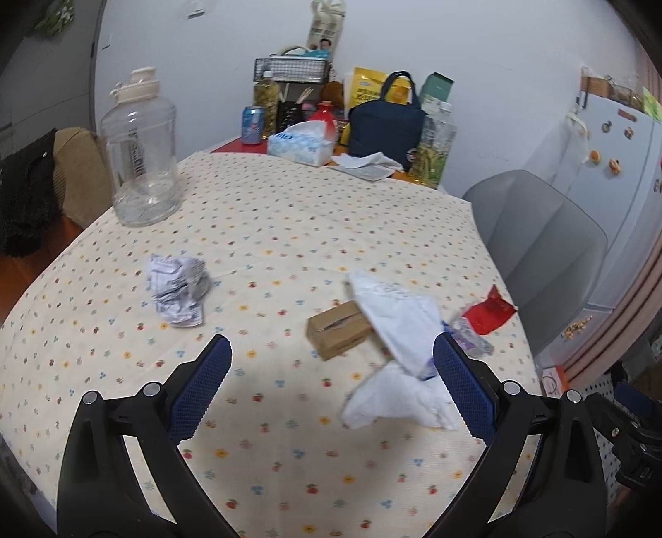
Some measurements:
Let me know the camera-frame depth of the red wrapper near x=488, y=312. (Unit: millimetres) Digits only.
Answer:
268
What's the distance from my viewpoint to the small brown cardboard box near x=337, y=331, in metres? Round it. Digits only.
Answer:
0.20
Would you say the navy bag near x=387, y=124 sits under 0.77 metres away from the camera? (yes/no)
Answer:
yes
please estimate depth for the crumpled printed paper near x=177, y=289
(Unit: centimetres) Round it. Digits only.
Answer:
19
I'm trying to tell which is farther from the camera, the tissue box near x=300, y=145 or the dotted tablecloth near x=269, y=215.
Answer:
tissue box
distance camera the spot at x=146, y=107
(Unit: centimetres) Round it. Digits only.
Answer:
21
